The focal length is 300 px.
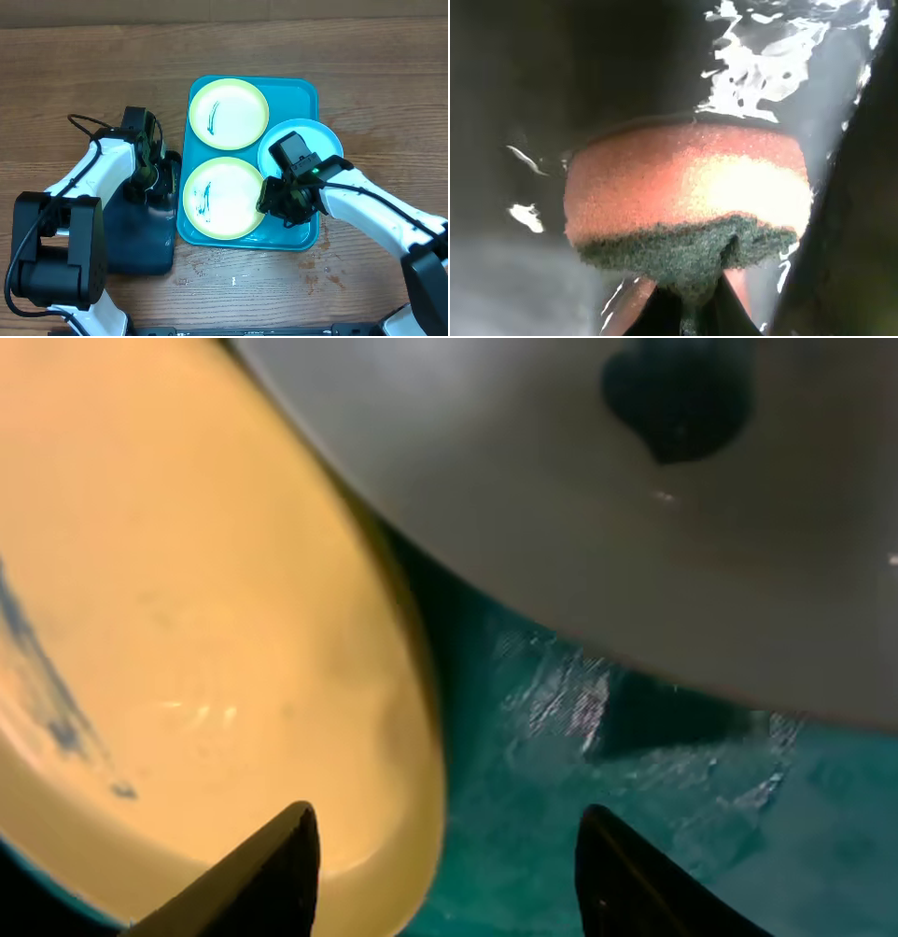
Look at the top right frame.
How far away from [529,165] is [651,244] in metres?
0.044

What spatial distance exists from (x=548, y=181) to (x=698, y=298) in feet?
0.178

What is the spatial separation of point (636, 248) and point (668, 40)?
5.0 centimetres

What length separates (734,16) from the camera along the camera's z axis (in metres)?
0.069

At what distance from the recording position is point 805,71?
79 mm

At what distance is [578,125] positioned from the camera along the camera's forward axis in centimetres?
8.4

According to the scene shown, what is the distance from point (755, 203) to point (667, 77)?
0.127 feet

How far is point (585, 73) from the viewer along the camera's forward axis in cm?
7.6

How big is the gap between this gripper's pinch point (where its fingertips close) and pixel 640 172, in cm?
4.1

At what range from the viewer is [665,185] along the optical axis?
73 millimetres

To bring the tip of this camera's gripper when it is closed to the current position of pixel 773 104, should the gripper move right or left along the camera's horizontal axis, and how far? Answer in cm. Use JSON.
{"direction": "right", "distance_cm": 2.3}

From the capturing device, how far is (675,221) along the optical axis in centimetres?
7.3

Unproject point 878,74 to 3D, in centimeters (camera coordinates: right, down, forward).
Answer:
(5.7, -2.6, 8.1)

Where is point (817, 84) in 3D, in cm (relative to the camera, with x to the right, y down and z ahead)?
(4.0, -2.3, 8.2)

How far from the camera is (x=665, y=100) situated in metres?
0.080

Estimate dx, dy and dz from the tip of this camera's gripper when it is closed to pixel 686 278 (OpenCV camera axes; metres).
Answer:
(-0.002, -0.007, -0.020)

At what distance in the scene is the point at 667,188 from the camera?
7.3 cm

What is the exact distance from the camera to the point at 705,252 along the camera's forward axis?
74 millimetres

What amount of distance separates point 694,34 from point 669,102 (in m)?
0.018

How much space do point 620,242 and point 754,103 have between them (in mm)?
51

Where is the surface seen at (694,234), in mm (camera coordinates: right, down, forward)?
(5, 16, 73)
